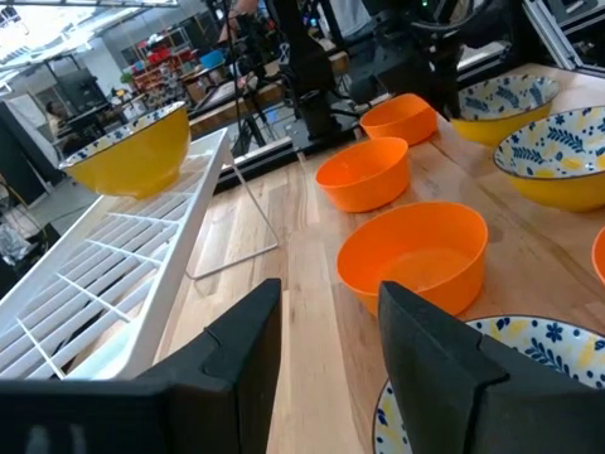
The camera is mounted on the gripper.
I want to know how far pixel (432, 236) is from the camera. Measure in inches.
14.7 inches.
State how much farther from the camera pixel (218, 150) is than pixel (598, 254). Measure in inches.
5.0 inches.
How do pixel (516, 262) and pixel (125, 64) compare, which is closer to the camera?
Pixel (516, 262).
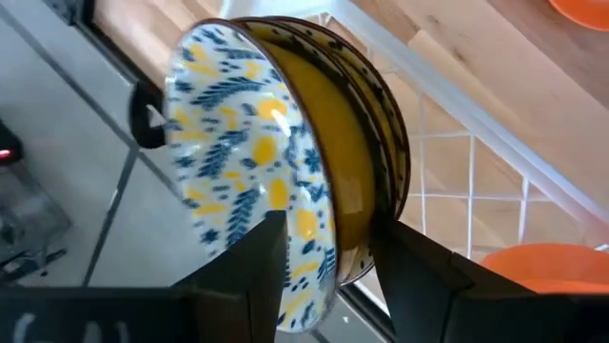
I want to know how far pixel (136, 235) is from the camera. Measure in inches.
87.3 inches.
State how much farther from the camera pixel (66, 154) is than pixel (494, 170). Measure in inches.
76.5 inches.
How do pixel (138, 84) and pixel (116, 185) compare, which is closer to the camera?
Pixel (138, 84).
